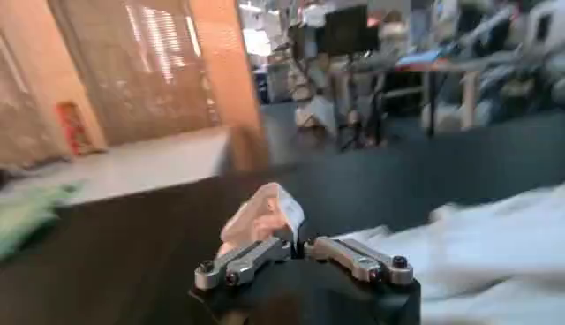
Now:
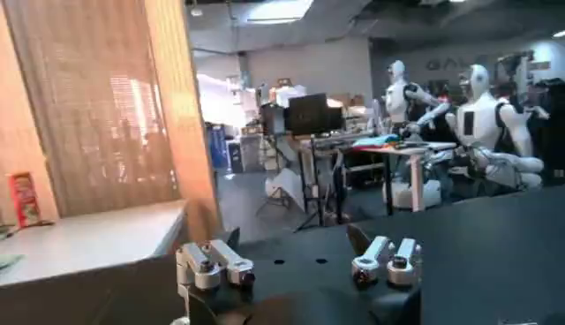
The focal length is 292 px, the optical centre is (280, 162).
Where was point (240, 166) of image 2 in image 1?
[267, 97]
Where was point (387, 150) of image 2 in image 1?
[438, 67]
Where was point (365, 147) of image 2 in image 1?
[413, 64]
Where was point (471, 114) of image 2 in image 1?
[548, 17]
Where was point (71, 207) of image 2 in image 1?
[117, 137]
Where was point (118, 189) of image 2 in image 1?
[160, 119]
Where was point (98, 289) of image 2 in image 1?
[167, 207]
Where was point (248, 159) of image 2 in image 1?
[276, 89]
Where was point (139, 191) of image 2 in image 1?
[179, 120]
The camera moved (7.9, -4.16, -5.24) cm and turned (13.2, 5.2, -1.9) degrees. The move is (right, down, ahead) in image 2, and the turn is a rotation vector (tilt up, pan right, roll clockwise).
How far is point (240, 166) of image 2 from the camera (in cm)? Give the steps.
Same point in image 1: (267, 97)
Lens distortion: small
Without the rotation = (267, 97) rotated by (-13.2, -5.2, 1.9) degrees = (242, 164)
Parallax in x = 242 - 240 = 2 px, too small to triangulate
Depth ~ 736.4 cm
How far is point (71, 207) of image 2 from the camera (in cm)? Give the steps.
Same point in image 1: (117, 137)
Lens distortion: small
Without the rotation = (117, 137) rotated by (-13.2, -5.2, 1.9) degrees = (79, 199)
Parallax in x = 79 - 71 = 8 px, too small to triangulate
Depth ~ 131.2 cm
